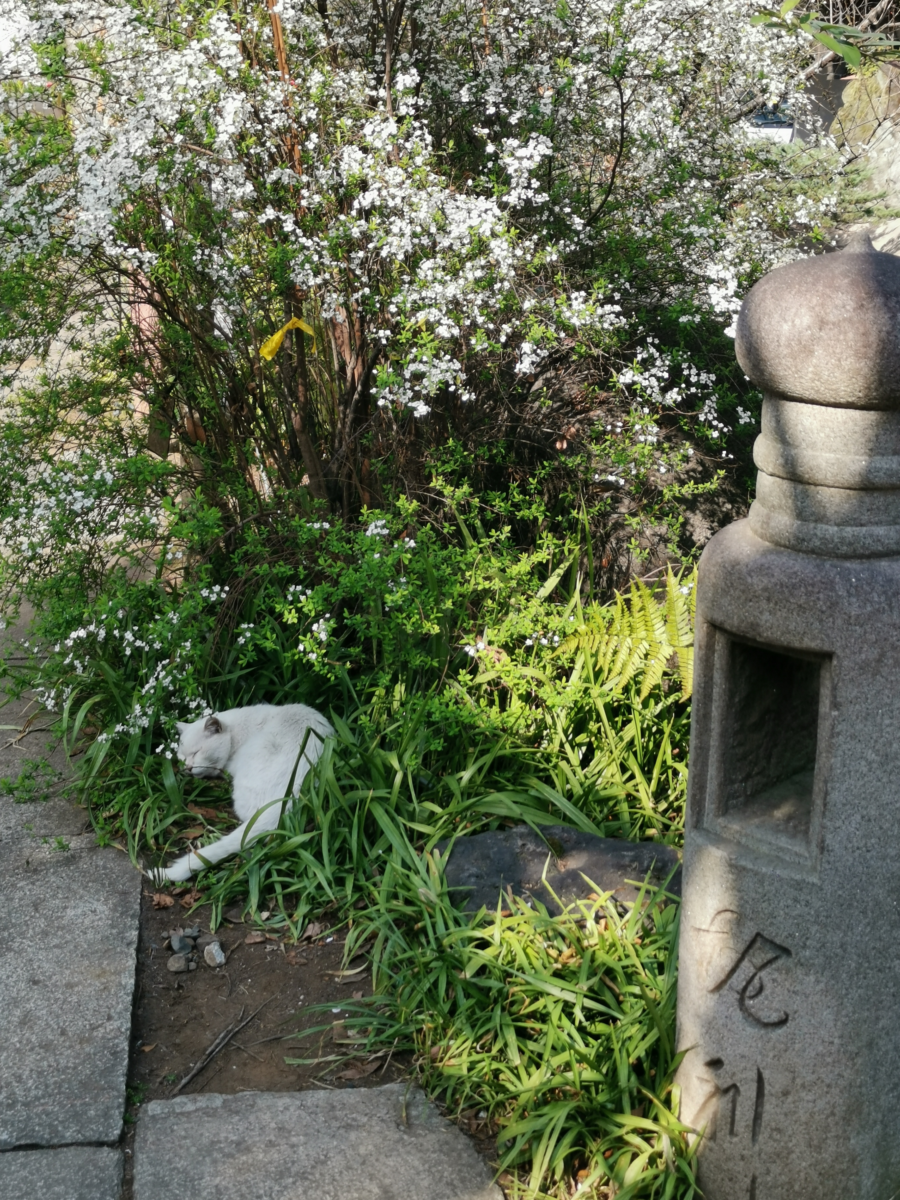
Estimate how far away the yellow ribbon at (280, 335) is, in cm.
485.5
